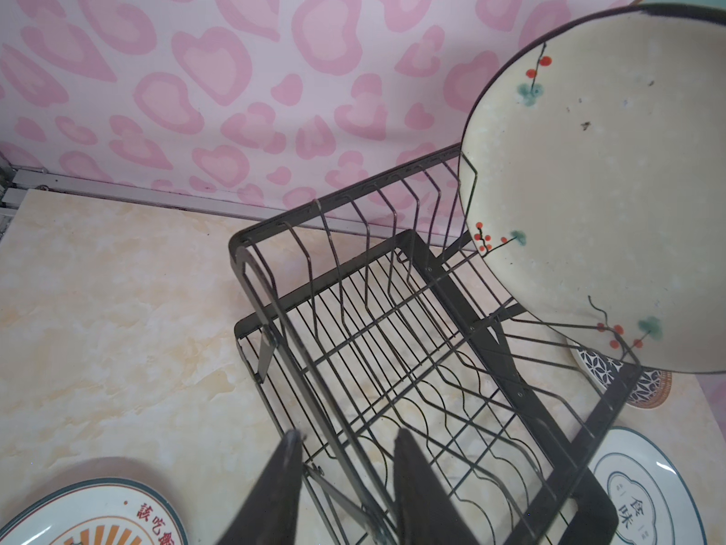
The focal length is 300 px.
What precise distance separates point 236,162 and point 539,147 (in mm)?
359

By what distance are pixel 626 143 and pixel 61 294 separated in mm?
533

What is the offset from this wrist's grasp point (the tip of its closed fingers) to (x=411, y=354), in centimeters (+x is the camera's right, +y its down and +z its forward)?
(7.3, 5.9, 34.2)

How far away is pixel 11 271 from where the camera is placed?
0.328 metres

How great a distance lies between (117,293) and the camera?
354mm

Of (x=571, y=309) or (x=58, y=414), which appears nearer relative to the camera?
(x=571, y=309)

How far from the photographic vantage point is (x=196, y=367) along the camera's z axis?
1.145 ft

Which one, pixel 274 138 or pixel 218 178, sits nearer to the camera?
pixel 274 138

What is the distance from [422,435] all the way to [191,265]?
36.6 cm

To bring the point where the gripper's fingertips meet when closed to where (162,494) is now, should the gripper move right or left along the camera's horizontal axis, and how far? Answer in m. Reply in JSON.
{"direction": "left", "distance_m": 0.198}

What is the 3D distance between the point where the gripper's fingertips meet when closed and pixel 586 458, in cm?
15.8

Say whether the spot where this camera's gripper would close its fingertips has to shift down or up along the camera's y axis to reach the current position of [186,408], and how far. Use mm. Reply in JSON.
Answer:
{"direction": "down", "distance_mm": 92}

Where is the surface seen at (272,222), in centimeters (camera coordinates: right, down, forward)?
(-5.3, -2.7, 17.4)

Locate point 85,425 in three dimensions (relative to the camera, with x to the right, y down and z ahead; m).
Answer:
(-0.286, 0.147, 0.297)

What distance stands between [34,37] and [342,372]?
0.452 metres

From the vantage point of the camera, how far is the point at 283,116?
1.175ft

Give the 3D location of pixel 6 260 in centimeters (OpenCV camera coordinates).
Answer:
(-41.6, -1.3, 33.0)

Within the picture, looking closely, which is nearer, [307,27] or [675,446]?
[307,27]

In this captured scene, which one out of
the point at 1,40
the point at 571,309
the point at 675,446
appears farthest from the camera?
the point at 675,446

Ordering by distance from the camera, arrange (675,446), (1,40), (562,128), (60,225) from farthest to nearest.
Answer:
(675,446) → (60,225) → (1,40) → (562,128)

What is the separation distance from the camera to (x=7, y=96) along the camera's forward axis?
31.1cm

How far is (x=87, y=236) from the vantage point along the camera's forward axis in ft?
1.208

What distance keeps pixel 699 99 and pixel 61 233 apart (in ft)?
1.895

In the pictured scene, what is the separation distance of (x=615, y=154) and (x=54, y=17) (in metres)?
0.456

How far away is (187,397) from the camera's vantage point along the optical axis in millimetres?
335

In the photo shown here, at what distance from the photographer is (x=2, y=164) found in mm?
374

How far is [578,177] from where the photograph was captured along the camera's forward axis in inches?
8.08
